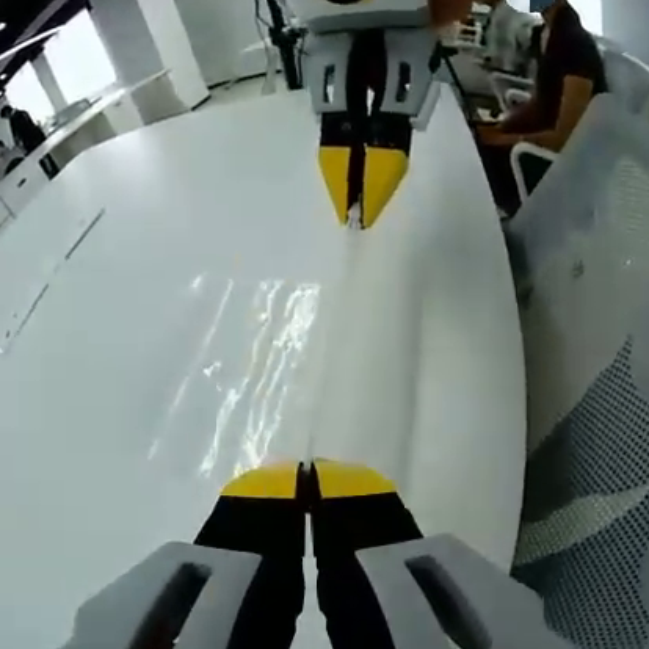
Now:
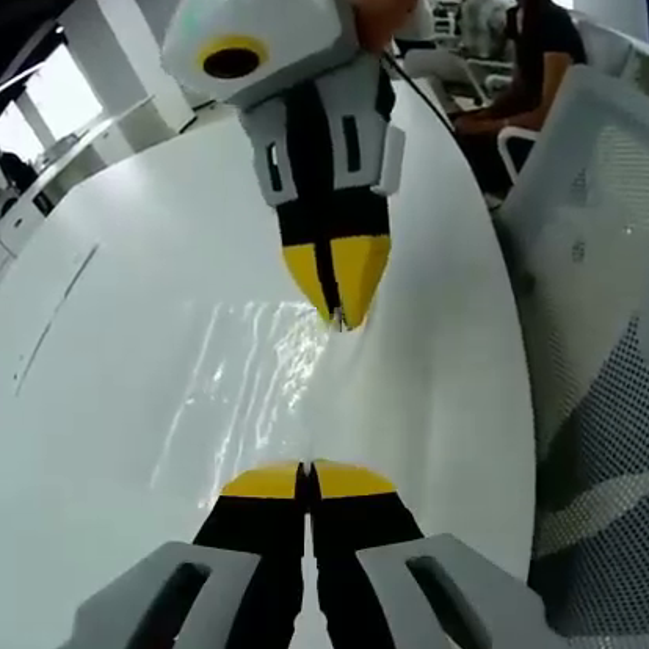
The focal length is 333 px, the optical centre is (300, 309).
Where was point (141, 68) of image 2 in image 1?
[161, 40]
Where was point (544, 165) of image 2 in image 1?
[557, 186]
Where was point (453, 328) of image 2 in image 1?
[455, 330]
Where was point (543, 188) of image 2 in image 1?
[552, 209]
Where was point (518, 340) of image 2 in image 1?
[515, 349]
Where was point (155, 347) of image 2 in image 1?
[157, 318]
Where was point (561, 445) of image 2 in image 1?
[544, 458]
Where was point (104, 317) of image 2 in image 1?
[105, 283]
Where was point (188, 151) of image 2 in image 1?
[201, 126]
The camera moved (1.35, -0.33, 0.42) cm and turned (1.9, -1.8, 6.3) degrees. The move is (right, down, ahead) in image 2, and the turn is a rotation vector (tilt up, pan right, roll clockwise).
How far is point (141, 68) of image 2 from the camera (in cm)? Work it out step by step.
Match in image 1: (161, 40)
Lens distortion: too large to triangulate
Estimated depth: about 307.3 cm
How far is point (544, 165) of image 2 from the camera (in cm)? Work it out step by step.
Match in image 1: (557, 186)
Lens distortion: too large to triangulate
Estimated depth: about 18.7 cm
